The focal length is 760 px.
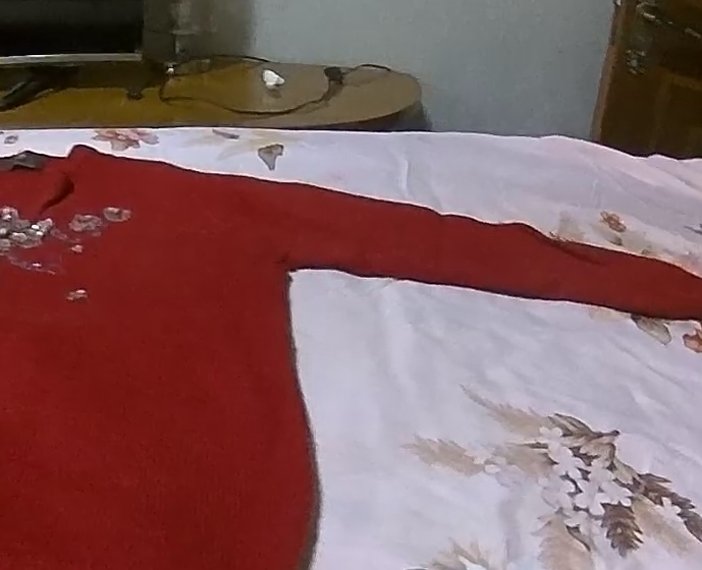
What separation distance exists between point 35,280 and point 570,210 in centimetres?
48.5

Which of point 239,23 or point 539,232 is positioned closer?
point 539,232

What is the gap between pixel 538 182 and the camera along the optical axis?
76.1 cm

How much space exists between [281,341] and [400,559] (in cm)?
16.4

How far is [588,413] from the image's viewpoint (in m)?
0.443

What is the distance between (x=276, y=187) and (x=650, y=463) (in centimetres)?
37.3

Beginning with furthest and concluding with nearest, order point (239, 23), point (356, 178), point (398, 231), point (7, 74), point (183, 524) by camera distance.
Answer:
1. point (239, 23)
2. point (7, 74)
3. point (356, 178)
4. point (398, 231)
5. point (183, 524)

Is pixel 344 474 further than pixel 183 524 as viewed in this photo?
Yes

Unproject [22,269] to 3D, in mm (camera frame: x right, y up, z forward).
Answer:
(-220, 15, 485)

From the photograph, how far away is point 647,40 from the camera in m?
1.432

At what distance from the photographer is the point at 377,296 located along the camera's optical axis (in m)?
0.517

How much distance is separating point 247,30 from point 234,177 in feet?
2.831

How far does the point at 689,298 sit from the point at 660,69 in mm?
1061

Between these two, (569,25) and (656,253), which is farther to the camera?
(569,25)

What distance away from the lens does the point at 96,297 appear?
464mm

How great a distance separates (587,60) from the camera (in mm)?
1555

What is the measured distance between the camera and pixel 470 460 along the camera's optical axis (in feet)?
1.283

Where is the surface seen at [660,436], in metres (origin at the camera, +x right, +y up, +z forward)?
(0.193, -0.083, 0.436)

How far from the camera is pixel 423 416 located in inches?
16.37

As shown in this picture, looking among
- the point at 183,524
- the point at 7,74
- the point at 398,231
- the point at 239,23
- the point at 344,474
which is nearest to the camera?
the point at 183,524

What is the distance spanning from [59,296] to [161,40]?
91.5cm

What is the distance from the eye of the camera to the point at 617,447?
0.420 m

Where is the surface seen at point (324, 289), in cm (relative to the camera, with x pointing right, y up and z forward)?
(-1.8, -0.3, 51.3)
